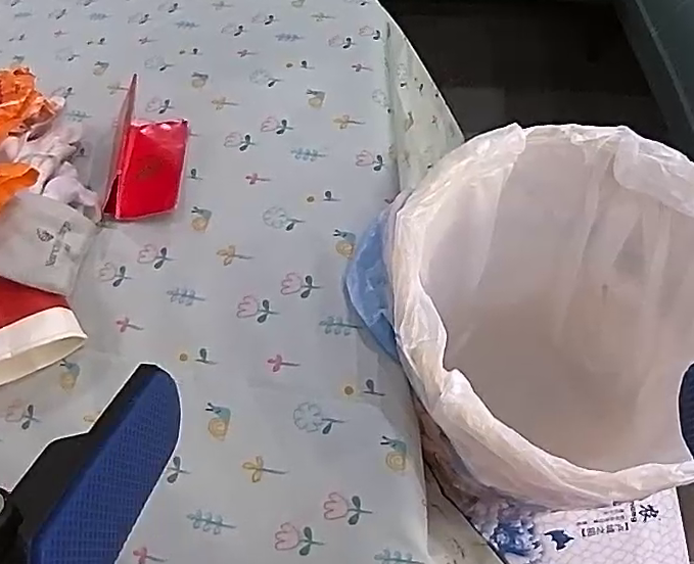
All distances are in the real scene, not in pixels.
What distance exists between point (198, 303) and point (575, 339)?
33.6 centimetres

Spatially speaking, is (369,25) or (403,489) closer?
(403,489)

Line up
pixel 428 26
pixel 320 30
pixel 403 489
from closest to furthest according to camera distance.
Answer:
pixel 403 489, pixel 320 30, pixel 428 26

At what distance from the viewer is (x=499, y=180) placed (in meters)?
0.420

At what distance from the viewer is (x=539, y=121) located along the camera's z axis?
1.053 m

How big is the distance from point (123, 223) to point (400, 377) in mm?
209

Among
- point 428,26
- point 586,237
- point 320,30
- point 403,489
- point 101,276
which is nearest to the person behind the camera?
point 403,489

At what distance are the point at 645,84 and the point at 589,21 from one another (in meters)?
0.197

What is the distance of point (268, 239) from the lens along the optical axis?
15.81 inches

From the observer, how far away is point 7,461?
321 mm

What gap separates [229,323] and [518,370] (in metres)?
0.275

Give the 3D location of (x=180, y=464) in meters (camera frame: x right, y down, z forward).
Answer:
(-0.091, 0.099, 0.326)

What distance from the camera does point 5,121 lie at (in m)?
0.383

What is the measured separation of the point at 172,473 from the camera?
0.323 meters

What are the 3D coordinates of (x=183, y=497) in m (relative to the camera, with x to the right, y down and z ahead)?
(-0.088, 0.115, 0.316)

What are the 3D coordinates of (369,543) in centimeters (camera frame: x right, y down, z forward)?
(0.8, 13.3, 30.4)

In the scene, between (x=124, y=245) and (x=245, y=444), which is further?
(x=124, y=245)

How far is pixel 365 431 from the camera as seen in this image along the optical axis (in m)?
0.334

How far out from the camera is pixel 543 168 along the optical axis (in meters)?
0.422

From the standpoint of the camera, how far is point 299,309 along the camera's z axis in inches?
14.73

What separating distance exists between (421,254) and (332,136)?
12.0cm

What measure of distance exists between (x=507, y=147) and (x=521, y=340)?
0.200m

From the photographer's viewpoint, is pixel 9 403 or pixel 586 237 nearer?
pixel 9 403
